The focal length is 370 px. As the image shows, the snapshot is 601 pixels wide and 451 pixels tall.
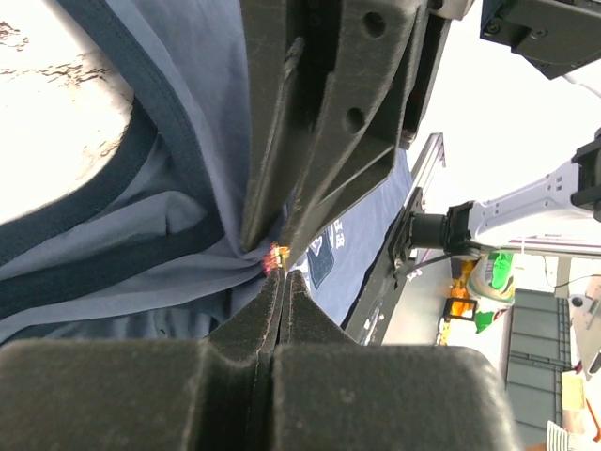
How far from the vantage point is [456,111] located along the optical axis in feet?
2.613

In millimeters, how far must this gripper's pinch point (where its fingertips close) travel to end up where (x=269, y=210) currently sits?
39

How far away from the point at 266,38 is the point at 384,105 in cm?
5.1

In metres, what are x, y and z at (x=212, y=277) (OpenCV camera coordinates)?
(-0.044, 0.023, 0.179)

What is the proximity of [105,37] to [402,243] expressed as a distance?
0.537 metres

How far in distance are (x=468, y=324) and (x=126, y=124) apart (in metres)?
1.087

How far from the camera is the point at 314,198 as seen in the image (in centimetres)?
15.1

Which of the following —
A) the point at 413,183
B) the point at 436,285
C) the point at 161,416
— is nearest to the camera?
the point at 161,416

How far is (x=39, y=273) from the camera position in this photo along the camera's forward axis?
0.503ft

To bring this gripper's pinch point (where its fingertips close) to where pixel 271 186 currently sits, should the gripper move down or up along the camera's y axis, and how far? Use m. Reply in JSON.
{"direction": "up", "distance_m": 0.038}

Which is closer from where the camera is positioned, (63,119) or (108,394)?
(108,394)

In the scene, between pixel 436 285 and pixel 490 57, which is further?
pixel 436 285

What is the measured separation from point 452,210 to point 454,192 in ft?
1.119

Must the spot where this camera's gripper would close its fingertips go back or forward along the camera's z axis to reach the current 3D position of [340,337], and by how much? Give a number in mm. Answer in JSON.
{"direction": "back", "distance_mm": 68}

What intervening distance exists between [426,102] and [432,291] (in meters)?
0.785

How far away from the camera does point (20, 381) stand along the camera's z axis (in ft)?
0.104

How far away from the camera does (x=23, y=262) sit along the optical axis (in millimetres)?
149

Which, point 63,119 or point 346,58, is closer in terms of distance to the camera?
point 346,58

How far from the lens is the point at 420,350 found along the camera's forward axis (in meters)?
0.034

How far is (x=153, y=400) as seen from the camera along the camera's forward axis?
3.1 cm

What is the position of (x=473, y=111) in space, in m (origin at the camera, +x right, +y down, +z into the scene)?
(0.365, -0.254, 0.781)

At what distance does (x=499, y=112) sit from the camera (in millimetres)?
760

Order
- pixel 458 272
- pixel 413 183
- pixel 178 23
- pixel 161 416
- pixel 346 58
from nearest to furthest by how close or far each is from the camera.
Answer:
pixel 161 416 < pixel 346 58 < pixel 178 23 < pixel 413 183 < pixel 458 272

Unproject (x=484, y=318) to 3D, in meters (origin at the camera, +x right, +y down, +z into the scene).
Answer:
(0.513, 0.252, 1.034)

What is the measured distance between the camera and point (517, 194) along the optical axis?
473 millimetres

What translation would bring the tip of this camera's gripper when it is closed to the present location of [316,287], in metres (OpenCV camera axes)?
(0.021, 0.042, 0.243)

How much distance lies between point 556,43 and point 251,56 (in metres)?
0.152
